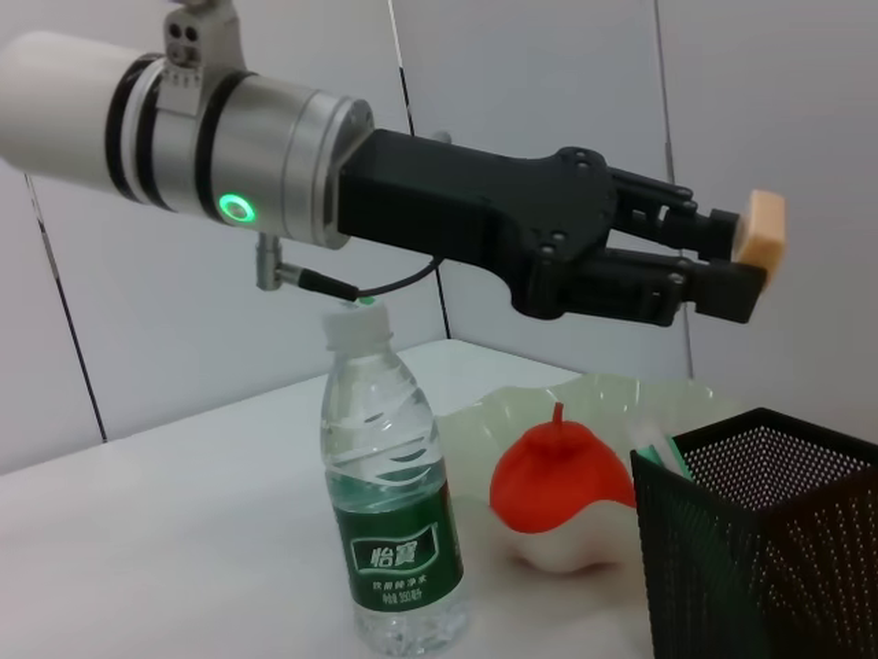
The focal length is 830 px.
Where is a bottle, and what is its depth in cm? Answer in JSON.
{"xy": [379, 435], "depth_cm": 39.2}
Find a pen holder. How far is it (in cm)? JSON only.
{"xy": [760, 548], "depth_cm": 28.6}
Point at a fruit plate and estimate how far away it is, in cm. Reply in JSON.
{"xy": [476, 433], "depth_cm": 58.8}
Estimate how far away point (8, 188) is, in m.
0.773
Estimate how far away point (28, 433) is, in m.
0.814
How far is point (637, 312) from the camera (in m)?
0.293
